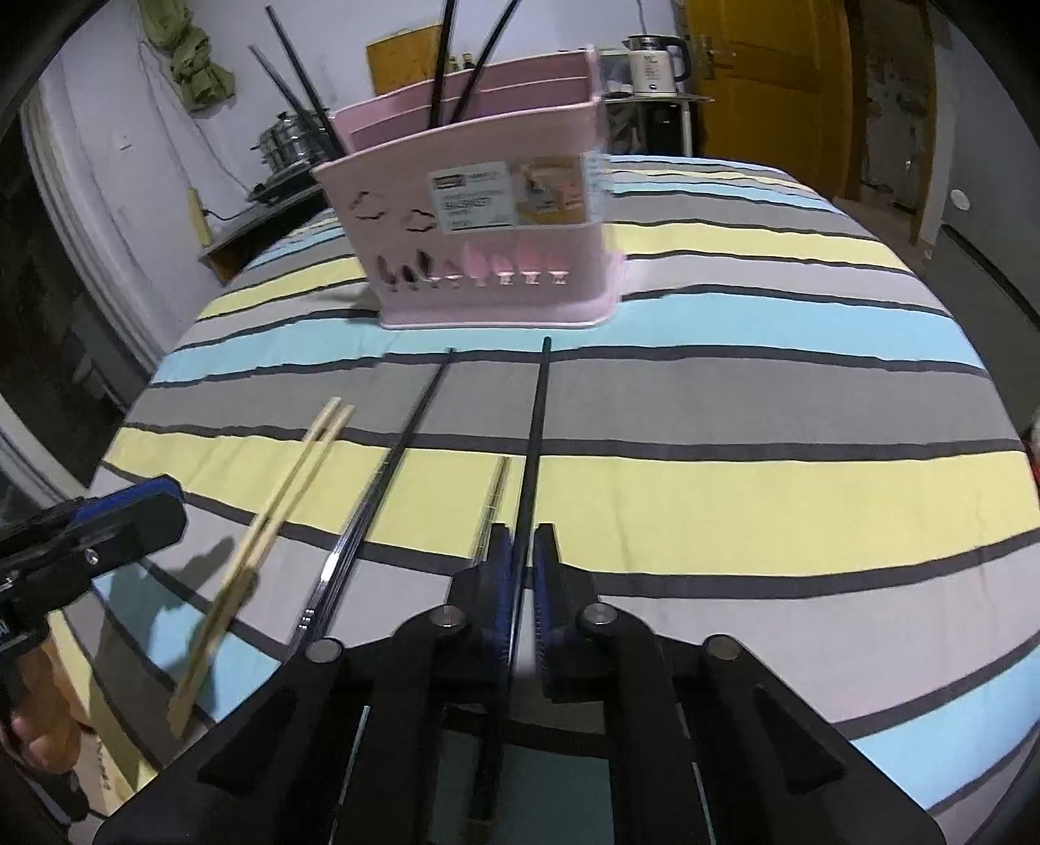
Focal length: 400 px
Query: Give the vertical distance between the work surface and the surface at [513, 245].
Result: ~4.2 cm
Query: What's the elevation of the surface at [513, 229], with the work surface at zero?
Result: ~5.1 cm
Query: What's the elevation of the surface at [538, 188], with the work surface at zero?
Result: ~7.0 cm
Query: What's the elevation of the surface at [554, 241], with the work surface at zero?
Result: ~4.3 cm
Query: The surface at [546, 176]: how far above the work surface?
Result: ~7.6 cm
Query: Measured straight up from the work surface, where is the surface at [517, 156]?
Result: ~8.7 cm
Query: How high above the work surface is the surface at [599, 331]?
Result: ~0.0 cm
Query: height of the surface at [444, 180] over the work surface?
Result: ~8.1 cm
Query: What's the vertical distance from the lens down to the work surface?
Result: ~12.5 cm
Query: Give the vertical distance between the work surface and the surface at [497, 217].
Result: ~5.8 cm
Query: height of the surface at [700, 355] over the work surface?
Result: ~0.0 cm
